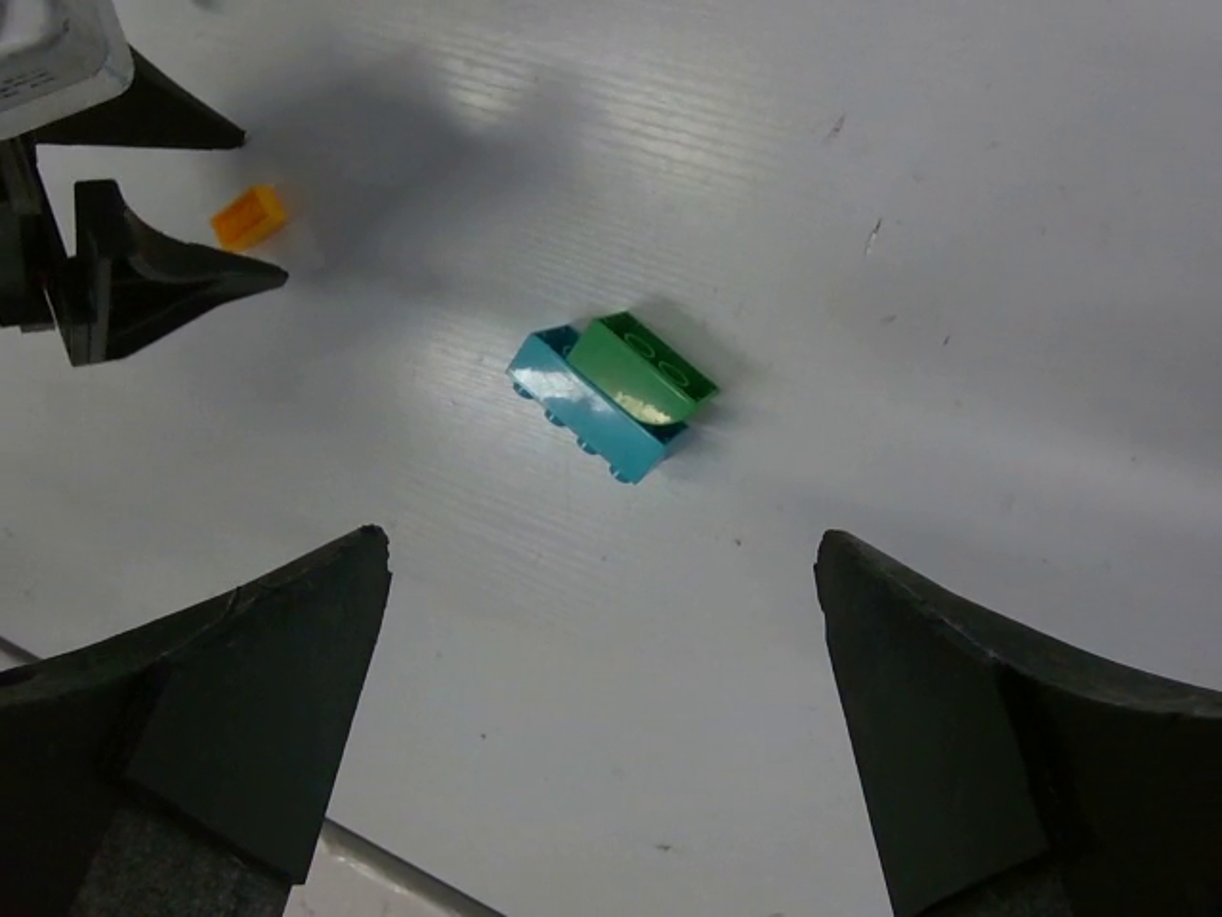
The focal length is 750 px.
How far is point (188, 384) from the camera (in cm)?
37.3
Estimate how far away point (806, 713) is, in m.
0.300
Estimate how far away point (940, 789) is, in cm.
9.0
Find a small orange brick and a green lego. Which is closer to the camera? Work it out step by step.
Small orange brick: at (256, 214), depth ≈ 32.4 cm
Green lego: at (631, 363), depth ≈ 25.6 cm
Compare the depths: 25.6 < 32.4
Closer: green lego
